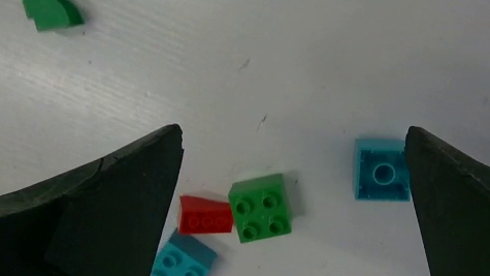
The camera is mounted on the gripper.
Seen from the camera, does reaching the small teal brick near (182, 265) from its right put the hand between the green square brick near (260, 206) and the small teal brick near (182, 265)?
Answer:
yes
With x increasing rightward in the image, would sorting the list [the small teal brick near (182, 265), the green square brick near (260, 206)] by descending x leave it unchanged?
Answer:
no
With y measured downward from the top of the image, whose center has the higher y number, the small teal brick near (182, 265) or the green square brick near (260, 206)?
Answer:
the small teal brick
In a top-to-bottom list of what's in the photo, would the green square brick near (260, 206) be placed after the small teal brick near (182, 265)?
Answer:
no
